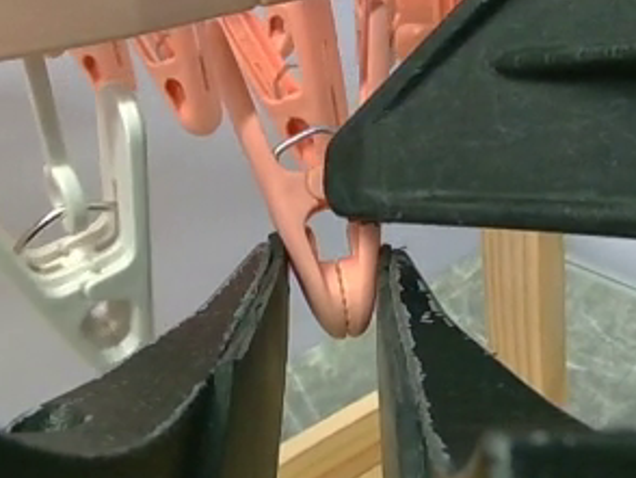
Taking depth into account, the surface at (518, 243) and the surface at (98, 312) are 31 centimetres apart.
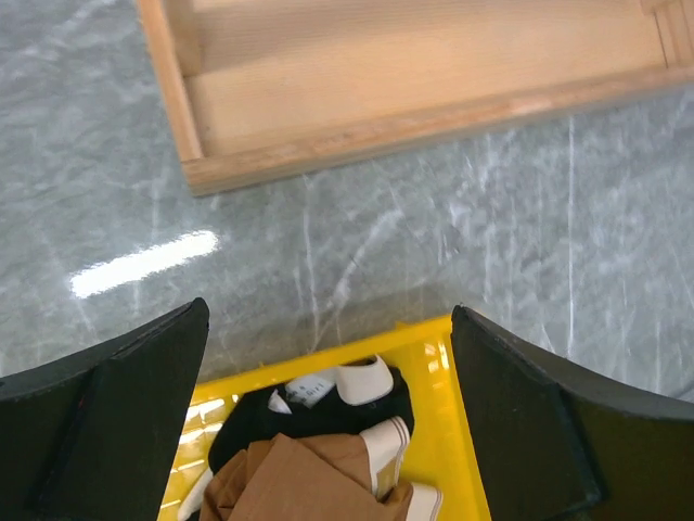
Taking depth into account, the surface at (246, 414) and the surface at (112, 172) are 22 centimetres apart.
